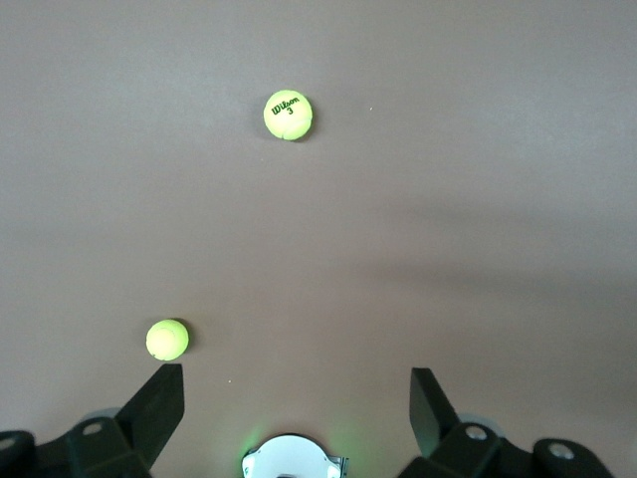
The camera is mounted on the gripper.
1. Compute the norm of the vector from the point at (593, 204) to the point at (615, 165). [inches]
2.5 in.
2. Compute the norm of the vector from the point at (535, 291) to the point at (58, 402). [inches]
35.2 in.
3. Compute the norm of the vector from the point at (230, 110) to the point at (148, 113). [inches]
5.0 in.
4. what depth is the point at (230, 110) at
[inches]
23.1 in.
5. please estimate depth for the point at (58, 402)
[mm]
730 mm.
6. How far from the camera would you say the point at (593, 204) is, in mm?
605 mm.
